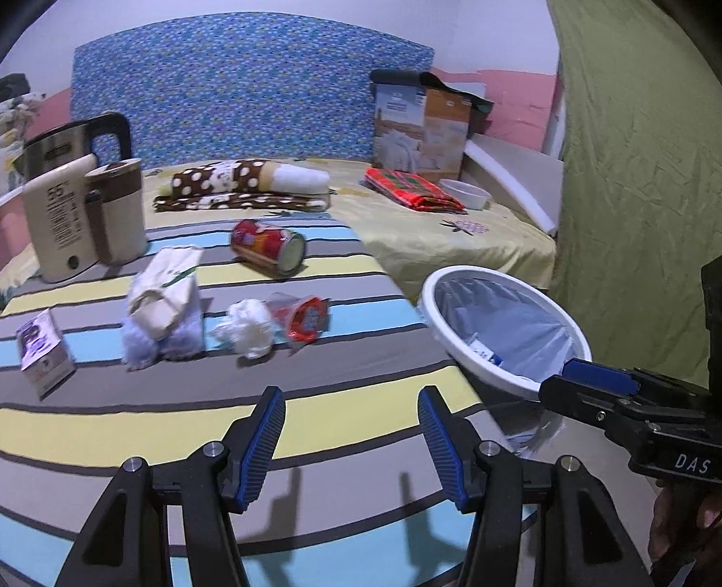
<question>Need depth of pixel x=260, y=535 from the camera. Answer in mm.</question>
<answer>107 mm</answer>
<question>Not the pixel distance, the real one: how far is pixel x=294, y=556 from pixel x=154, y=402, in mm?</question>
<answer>142 mm</answer>
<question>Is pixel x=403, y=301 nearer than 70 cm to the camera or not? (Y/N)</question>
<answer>Y</answer>
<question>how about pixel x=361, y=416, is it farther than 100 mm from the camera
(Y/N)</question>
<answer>Y</answer>
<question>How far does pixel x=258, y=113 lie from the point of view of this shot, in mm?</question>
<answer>1144 mm</answer>
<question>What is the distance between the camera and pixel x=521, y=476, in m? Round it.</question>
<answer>0.06 m</answer>
